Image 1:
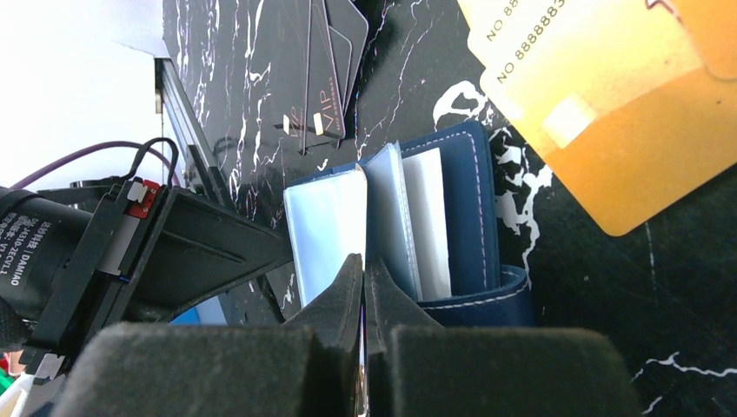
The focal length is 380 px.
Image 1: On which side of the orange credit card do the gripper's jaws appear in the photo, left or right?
Left.

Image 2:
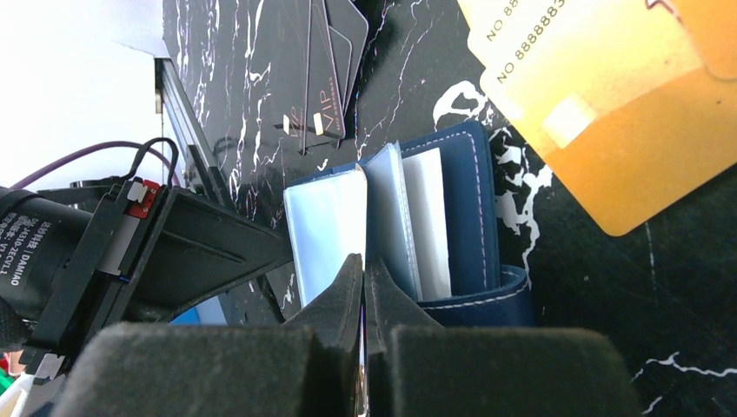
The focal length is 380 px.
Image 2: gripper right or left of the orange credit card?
Left.

